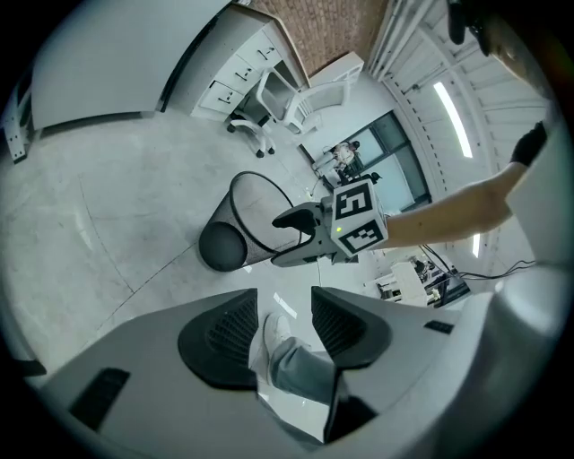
<question>What is the distance between the camera and the surface at (290, 255)?
Options: 100.9 centimeters | 47.4 centimeters | 22.3 centimeters | 10.5 centimeters</question>
<answer>22.3 centimeters</answer>
<question>What distance is the surface at (204, 261) from the camera at?
Options: 24.0 centimeters | 38.0 centimeters</question>
<answer>38.0 centimeters</answer>
<question>Please estimate how far the surface at (317, 284) lies from the surface at (204, 261).
Options: 14.7 centimeters | 6.8 centimeters | 31.9 centimeters | 69.2 centimeters</question>
<answer>69.2 centimeters</answer>
<question>Let me check the distance from the surface at (248, 268) to the surface at (364, 215).
Options: 46.9 centimeters | 26.2 centimeters</question>
<answer>46.9 centimeters</answer>
<question>What's the depth to the surface at (395, 156)?
Options: 1175.4 centimeters | 135.5 centimeters | 278.4 centimeters | 572.1 centimeters</question>
<answer>278.4 centimeters</answer>
<question>What's the depth of the surface at (395, 128) in this frame?
Options: 151.5 centimeters | 245.7 centimeters</question>
<answer>245.7 centimeters</answer>
<question>The surface at (364, 215) — depth?
Options: 4.9 centimeters | 14.7 centimeters | 8.5 centimeters | 2.9 centimeters</question>
<answer>14.7 centimeters</answer>
